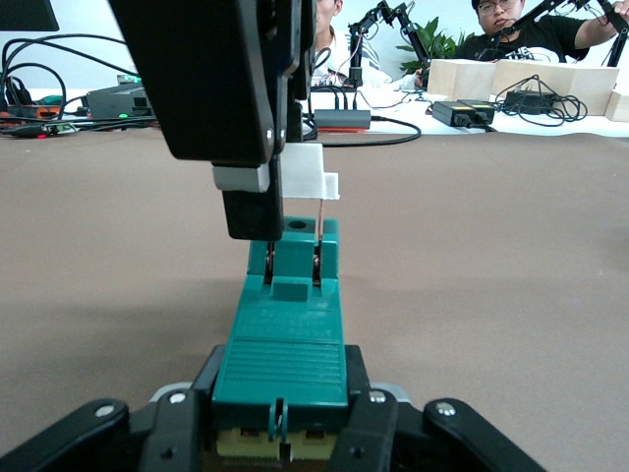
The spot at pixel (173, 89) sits 0.104 m from the camera.
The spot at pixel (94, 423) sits 0.102 m from the camera.
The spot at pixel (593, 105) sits 0.766 m from the camera.
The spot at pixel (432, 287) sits 0.225 m from the camera.
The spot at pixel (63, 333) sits 0.190 m from the camera.
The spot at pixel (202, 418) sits 0.121 m from the camera.
